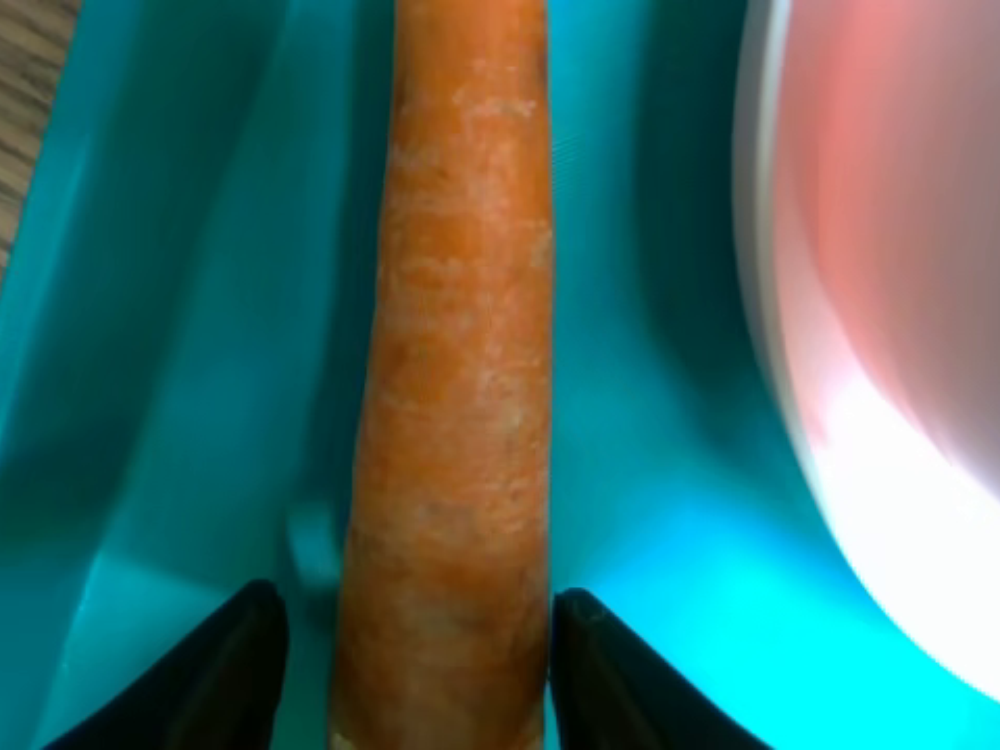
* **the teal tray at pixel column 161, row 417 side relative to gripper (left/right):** Left
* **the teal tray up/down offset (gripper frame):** Up by 2.7 cm
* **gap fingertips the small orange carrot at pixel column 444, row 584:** 2.1 cm
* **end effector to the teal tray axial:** 0.9 cm
